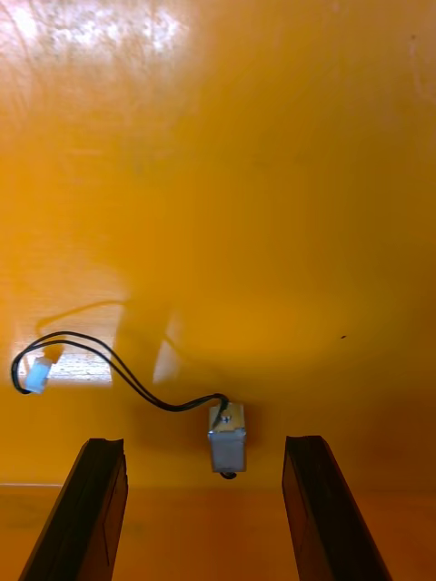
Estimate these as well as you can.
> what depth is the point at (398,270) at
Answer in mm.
88
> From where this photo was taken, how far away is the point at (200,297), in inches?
3.6
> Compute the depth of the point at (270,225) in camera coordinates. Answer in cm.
8.3
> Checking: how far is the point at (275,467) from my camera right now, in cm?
12.4
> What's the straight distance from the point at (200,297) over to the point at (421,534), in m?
0.116
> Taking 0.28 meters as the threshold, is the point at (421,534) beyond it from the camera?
no
